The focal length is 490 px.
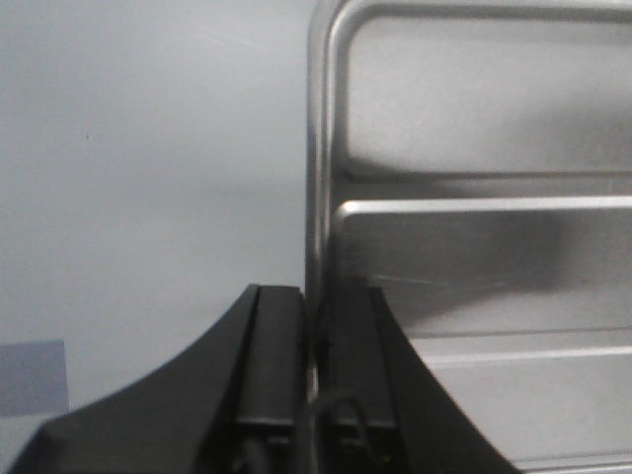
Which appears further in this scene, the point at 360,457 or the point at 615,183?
the point at 615,183

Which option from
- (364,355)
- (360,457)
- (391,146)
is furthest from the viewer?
(391,146)

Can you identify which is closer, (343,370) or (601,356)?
(343,370)

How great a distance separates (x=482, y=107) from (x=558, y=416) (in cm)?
9.6

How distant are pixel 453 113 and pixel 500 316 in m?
0.058

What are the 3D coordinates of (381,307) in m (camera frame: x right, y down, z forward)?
(0.017, 0.020, 0.105)

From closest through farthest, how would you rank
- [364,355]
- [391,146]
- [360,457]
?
[360,457]
[364,355]
[391,146]

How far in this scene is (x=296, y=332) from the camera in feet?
0.311

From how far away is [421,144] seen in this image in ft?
0.399

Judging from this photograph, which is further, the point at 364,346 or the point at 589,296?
the point at 589,296

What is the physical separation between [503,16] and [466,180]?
0.128 ft

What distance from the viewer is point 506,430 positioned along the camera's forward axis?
0.146 meters

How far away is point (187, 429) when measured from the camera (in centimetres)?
6.2

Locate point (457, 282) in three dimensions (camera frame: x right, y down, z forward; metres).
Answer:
(0.041, 0.018, 0.132)

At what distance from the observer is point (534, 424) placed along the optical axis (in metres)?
0.147

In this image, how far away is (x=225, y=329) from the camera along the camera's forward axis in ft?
0.304

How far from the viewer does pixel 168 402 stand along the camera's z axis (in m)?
0.069

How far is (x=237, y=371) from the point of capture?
0.081 m

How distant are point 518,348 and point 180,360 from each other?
0.102m

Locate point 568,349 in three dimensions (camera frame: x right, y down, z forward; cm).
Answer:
(7.6, 3.9, 14.1)

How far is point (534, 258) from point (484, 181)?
26 millimetres

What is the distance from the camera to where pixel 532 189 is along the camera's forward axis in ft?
0.419
